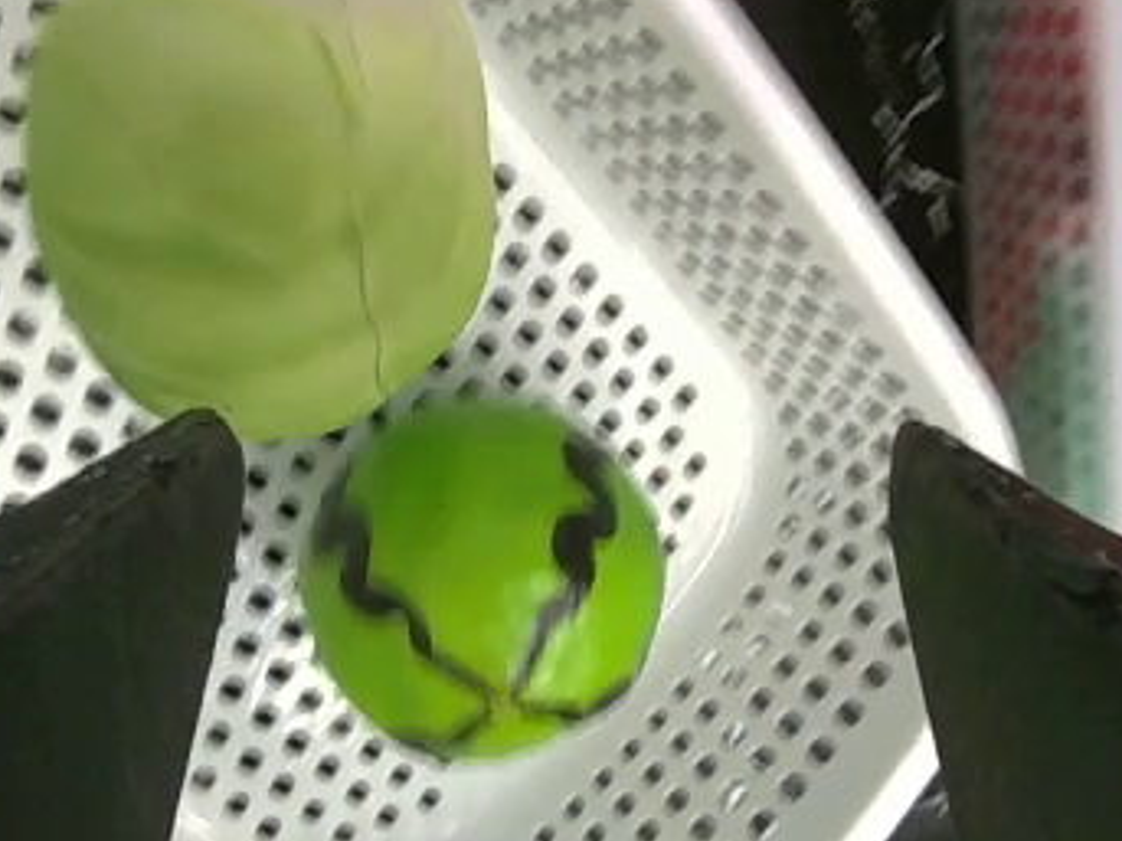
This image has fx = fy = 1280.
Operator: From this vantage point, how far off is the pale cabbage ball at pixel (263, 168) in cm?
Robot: Roughly 22.0cm.
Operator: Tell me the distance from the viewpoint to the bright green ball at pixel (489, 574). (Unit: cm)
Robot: Roughly 27.0cm.
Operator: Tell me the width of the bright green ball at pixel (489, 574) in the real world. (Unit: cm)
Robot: Roughly 7.9cm.
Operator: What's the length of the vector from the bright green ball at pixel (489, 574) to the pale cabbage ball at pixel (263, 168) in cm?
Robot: Roughly 10.2cm.
